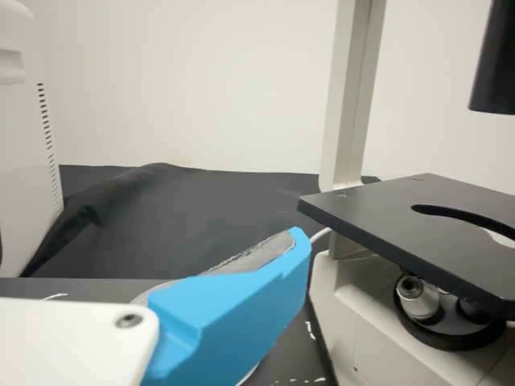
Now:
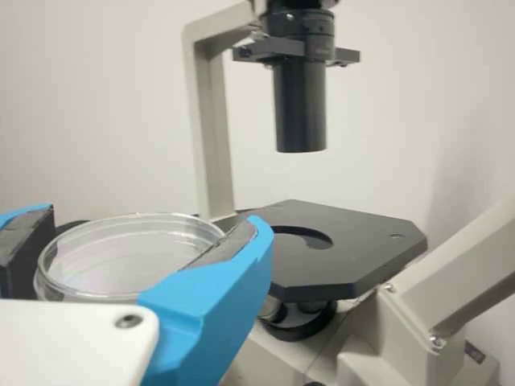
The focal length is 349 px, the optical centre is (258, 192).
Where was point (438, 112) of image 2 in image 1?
out of view
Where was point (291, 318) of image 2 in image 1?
[448, 323]
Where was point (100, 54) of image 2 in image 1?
out of view
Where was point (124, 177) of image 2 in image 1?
[208, 128]
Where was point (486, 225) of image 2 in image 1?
out of view
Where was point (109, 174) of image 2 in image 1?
[194, 124]
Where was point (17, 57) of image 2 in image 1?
out of view
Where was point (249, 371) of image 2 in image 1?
[371, 368]
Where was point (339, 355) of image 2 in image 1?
out of view
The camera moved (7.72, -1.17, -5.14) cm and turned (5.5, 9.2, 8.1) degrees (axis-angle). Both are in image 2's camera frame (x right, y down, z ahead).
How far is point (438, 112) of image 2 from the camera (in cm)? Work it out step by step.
In image 1: out of view, so can't triangulate
Depth ≈ 45.5 cm
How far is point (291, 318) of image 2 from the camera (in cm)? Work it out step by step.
In image 1: (448, 323)
Lens distortion: small
With the camera's turn undone = (448, 323) rotated by (-5.5, -9.2, -8.1) degrees = (404, 327)
Shift in x = 404 - 291 = 113 px
Pixels from centre = 404 - 258 = 146 px
Depth = (focal length · move right - pixels from centre · move ahead) / shift = (349 · 7.72 - 146 · (-5.14)) / 113 = (2694.28 - (-750.44)) / 113 = 3444.72 / 113 = 30.5 cm
